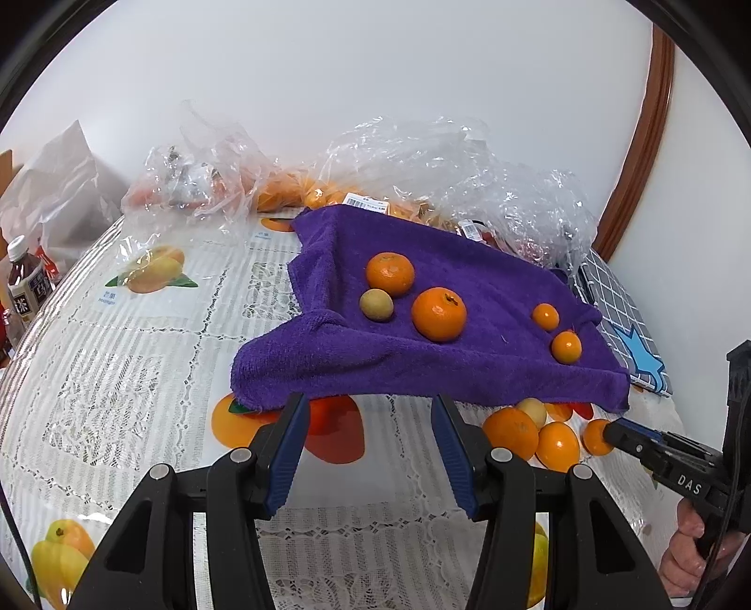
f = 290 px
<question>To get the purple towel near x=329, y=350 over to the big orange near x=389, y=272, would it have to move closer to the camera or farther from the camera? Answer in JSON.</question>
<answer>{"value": "farther"}</answer>
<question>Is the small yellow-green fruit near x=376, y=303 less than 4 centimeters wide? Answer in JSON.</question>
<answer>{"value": true}</answer>
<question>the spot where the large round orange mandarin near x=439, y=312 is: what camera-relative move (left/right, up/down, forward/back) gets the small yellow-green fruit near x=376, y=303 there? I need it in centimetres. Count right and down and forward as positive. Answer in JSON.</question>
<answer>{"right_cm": 4.6, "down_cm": 0.6, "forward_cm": -0.6}</answer>
